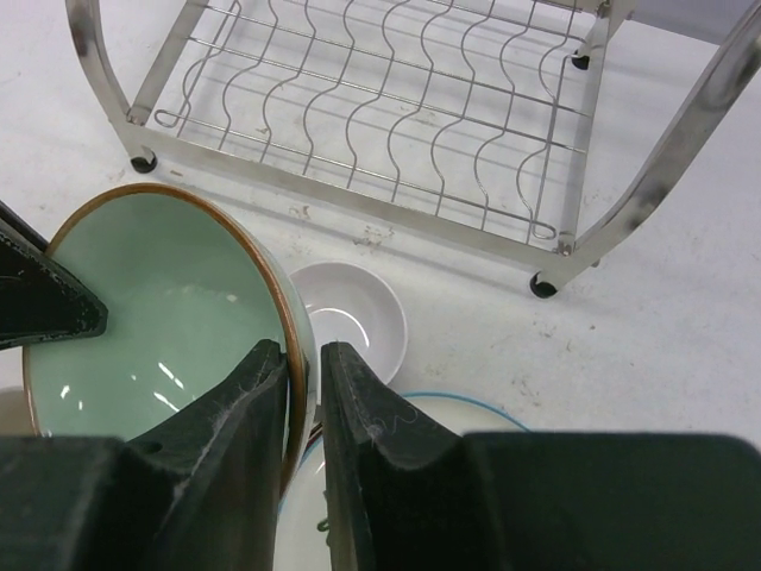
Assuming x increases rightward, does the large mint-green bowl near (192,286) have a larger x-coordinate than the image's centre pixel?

No.

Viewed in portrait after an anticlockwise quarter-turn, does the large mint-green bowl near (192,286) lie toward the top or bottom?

Bottom.

